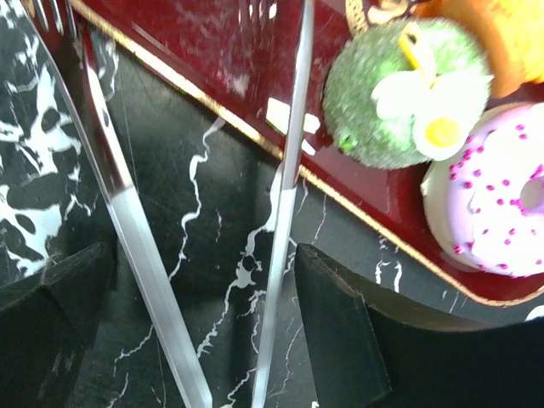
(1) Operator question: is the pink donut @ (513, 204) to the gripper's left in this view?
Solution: no
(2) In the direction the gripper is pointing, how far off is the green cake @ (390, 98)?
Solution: 2.1 centimeters
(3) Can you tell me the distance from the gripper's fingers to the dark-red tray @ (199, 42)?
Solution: 8.0 centimeters
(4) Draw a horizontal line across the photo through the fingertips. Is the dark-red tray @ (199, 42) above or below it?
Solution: above
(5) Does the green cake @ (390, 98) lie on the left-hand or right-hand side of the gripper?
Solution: right
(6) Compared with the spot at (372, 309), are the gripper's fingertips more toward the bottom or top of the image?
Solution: top
